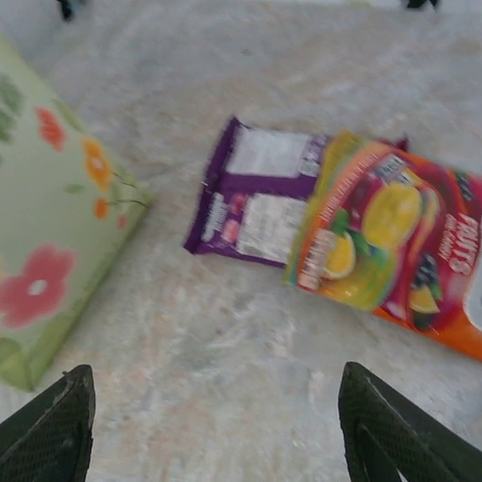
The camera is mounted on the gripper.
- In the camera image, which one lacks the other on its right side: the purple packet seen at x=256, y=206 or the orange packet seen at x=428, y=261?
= the orange packet
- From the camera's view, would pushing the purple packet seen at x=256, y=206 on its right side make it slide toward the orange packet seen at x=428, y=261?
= no
